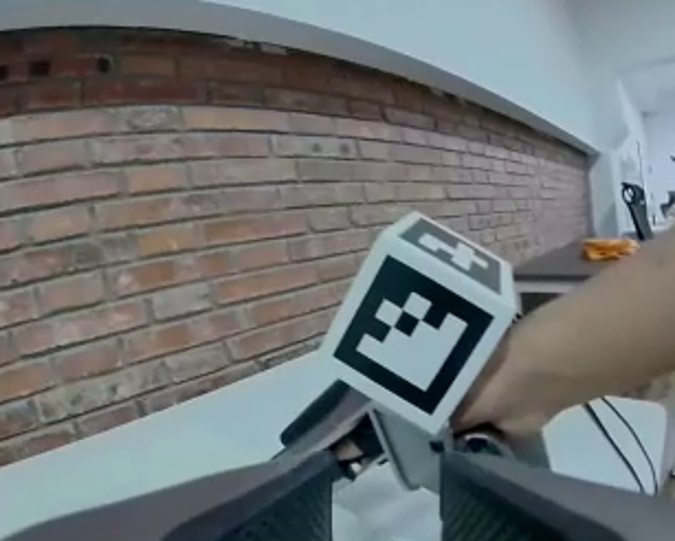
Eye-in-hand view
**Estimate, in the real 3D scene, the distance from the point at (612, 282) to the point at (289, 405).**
The distance from the point at (612, 282) to the point at (289, 405) is 46.1 cm.

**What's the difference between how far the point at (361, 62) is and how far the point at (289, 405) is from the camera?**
The distance from the camera to the point at (361, 62) exceeds that to the point at (289, 405) by 32.8 cm.

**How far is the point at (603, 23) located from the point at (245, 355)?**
Straight-line distance, the point at (603, 23) to the point at (245, 355): 350.0 cm.

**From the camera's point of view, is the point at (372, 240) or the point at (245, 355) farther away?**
In this photo, of the point at (245, 355) and the point at (372, 240), the more distant one is the point at (372, 240).

